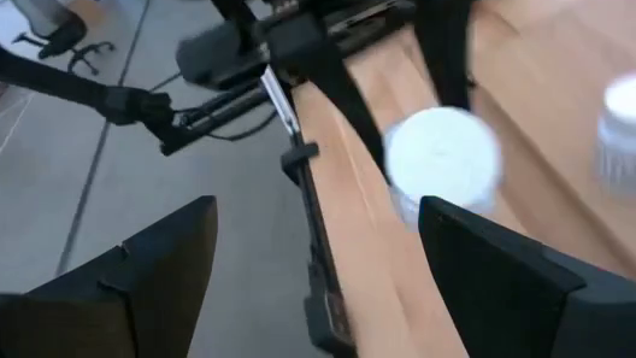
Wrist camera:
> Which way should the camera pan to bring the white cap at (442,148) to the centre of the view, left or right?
Right.
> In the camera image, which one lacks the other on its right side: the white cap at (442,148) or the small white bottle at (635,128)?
The small white bottle.
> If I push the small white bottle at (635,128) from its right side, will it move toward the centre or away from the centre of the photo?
Toward the centre.
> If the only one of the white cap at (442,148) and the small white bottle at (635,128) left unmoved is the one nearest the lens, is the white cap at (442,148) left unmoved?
Yes.
